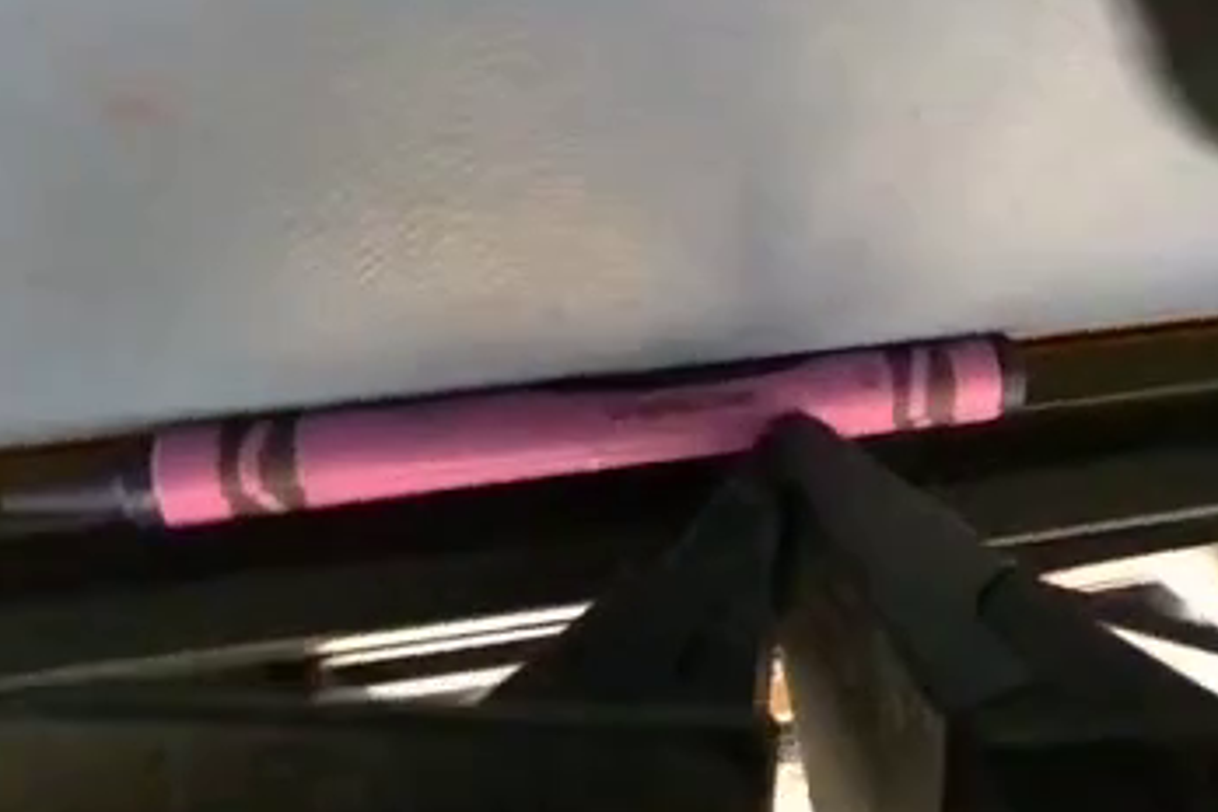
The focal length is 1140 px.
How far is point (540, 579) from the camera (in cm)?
10.1
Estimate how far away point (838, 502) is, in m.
0.084
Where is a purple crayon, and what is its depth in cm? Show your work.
Location: (271, 463)
Edge pixels: (7, 499), (1017, 365)
Size in the image = √((1017 - 7)² + (499 - 365)²) = 1019 px
True size ≈ 9.1 cm
Distance from the camera = focal length × true size / size in the image = 1140 × 9.1 / 1019 = 10.2 cm
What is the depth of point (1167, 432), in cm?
11.8
